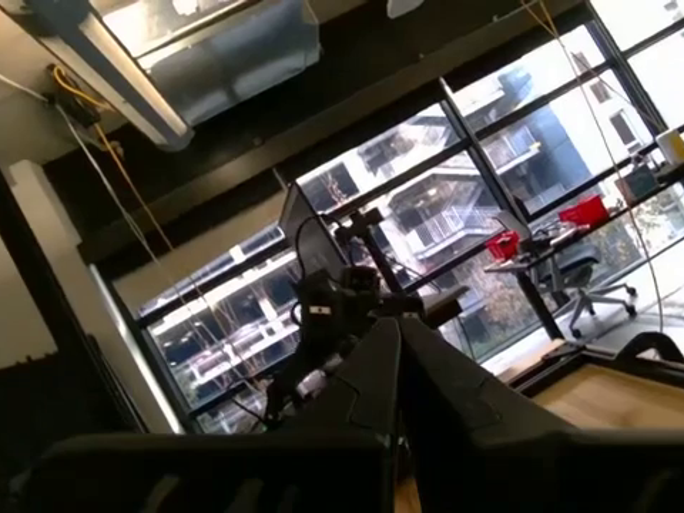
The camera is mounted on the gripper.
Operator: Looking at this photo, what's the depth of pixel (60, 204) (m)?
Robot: 3.71m
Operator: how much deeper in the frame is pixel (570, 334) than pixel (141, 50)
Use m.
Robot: 0.62m
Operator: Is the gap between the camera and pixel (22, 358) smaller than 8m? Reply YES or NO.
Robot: YES
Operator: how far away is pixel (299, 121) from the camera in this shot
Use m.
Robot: 3.68m
